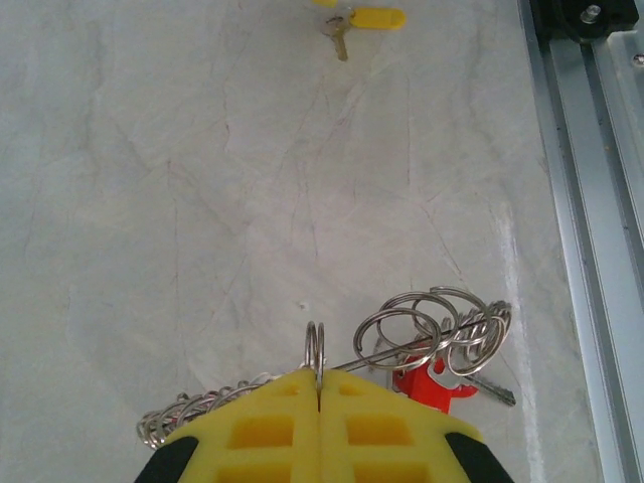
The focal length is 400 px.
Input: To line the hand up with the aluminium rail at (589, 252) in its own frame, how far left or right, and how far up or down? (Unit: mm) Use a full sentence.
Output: The sideways and vertical offset from the gripper's axis to the aluminium rail at (589, 252) is 171 mm right and 41 mm down.
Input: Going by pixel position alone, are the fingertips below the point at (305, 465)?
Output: No.
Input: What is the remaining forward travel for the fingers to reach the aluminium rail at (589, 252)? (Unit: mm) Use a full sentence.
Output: Ignoring sideways offset, the aluminium rail at (589, 252) is ahead of the fingertips along the tool axis by 150 mm.
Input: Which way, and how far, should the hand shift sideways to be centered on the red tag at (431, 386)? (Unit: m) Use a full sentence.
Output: With respect to the gripper tips, the lateral displacement of the red tag at (431, 386) is 0.063 m right.
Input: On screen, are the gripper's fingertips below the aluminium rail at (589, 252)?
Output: Yes.
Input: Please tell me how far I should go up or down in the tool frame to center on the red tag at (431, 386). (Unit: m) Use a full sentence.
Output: The gripper's vertical error to the red tag at (431, 386), expressed in its own frame, is 0.096 m down.
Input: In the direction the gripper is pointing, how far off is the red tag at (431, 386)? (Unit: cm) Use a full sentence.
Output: Ignoring sideways offset, the red tag at (431, 386) is ahead of the fingertips along the tool axis by 9.3 cm.
